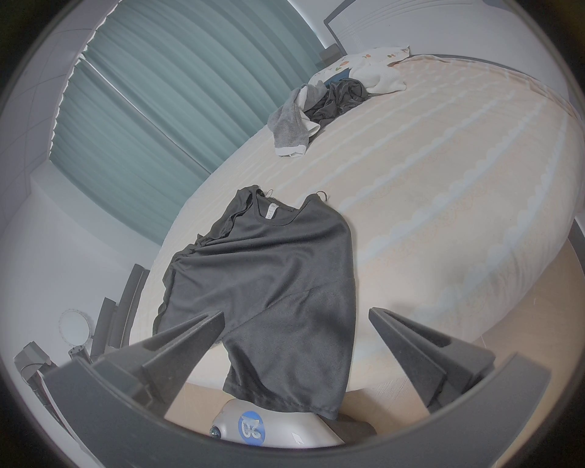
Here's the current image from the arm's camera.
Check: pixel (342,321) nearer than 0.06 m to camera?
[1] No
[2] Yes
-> 1
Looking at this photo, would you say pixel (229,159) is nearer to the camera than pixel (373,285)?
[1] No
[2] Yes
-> 1
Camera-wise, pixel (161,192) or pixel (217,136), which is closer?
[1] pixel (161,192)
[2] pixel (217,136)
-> 2
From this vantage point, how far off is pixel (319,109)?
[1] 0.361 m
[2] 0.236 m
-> 1
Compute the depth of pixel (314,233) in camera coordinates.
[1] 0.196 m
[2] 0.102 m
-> 1
